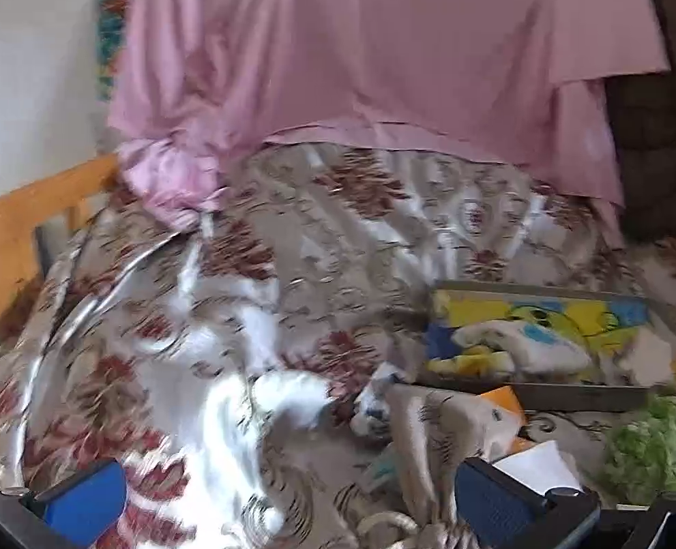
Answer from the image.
The actual distance between the spot at pixel <593, 488> and the spot at pixel <361, 1> is close to 107.5cm.
The camera's distance to the spot at pixel <661, 479> comes out to 33.6cm.
Of the spot at pixel <230, 356> and the spot at pixel <3, 67>, the one sitting further away is the spot at pixel <3, 67>.
